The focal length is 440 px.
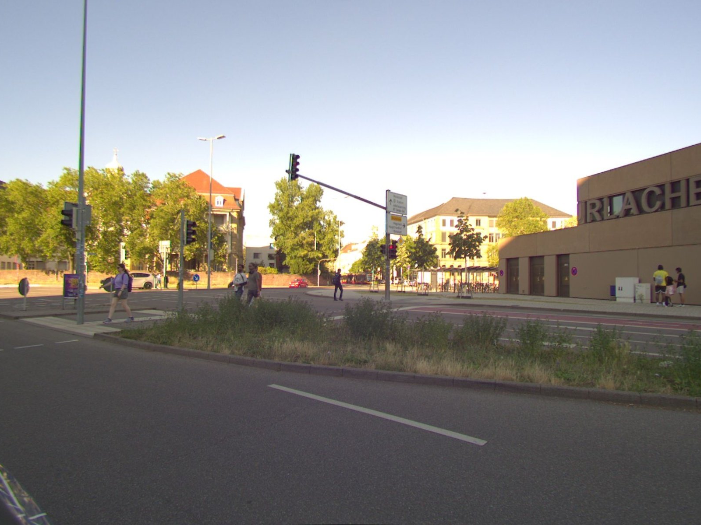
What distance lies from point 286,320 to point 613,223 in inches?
907

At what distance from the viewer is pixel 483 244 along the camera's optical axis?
2723 cm

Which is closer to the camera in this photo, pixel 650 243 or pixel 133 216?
pixel 650 243

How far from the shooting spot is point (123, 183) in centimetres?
7060

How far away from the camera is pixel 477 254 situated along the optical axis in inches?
1106

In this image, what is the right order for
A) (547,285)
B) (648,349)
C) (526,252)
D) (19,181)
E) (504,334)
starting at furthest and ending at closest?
1. (19,181)
2. (526,252)
3. (547,285)
4. (504,334)
5. (648,349)

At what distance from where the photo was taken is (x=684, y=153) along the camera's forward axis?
2132 cm

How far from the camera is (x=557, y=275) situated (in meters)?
30.1

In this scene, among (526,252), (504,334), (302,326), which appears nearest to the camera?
(504,334)

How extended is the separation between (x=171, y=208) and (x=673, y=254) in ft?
223

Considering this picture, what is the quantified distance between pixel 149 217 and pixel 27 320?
210ft

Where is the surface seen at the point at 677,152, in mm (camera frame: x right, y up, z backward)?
(16181, 5279, -21723)

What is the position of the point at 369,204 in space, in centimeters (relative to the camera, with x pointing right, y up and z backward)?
(99, 301, -2347)

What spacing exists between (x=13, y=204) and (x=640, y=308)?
88482 mm

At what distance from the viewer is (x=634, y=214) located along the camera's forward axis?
2426 centimetres

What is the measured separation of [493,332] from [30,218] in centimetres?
8134

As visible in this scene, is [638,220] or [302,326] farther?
[638,220]

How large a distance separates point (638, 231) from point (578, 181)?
18.1 ft

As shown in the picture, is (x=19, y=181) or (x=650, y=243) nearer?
(x=650, y=243)

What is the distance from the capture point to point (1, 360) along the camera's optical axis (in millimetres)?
7428

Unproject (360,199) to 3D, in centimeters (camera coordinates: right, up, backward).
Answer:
(51, 318, -2272)

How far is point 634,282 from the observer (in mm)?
23389

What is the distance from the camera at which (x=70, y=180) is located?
6806 cm
